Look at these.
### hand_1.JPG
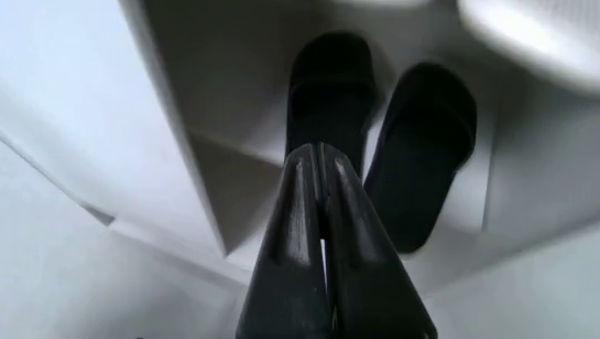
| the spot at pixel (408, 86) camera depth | 331 millimetres. |
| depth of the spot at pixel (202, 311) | 639 millimetres. |
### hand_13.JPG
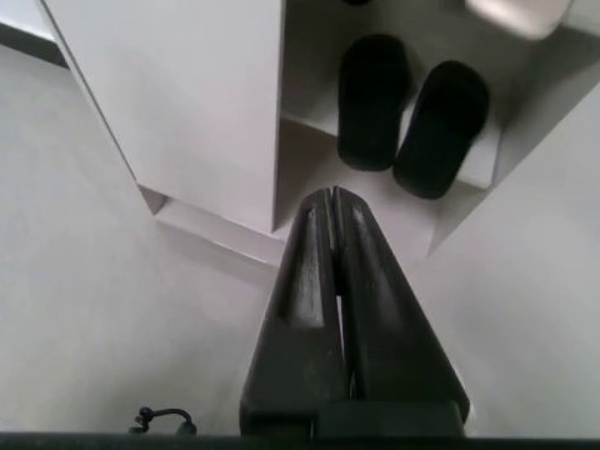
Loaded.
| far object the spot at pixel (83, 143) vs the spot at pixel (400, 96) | The spot at pixel (83, 143). |
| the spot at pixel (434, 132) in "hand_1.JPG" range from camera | 309 millimetres. |
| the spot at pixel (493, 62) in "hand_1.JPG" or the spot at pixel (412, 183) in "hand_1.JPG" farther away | The spot at pixel (493, 62) in "hand_1.JPG". |
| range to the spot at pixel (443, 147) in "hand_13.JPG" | 473 millimetres. |
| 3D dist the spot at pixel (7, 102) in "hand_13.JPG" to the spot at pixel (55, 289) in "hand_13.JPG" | 505 millimetres. |
